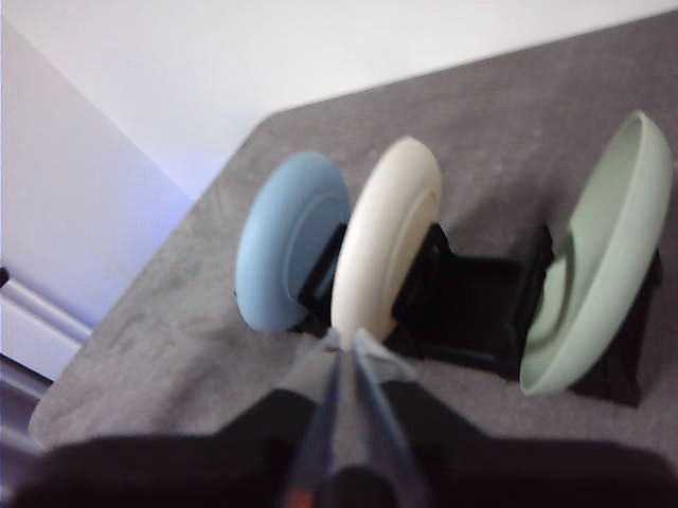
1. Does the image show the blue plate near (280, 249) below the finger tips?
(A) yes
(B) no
B
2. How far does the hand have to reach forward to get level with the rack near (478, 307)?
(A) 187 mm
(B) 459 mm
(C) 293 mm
C
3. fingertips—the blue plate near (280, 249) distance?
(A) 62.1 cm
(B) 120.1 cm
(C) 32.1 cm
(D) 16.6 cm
C
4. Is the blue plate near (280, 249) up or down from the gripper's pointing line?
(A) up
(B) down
B
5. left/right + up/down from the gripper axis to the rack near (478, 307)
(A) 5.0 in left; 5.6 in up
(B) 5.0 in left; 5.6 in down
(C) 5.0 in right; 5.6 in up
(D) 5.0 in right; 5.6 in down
D
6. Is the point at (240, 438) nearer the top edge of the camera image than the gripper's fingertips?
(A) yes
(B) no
B
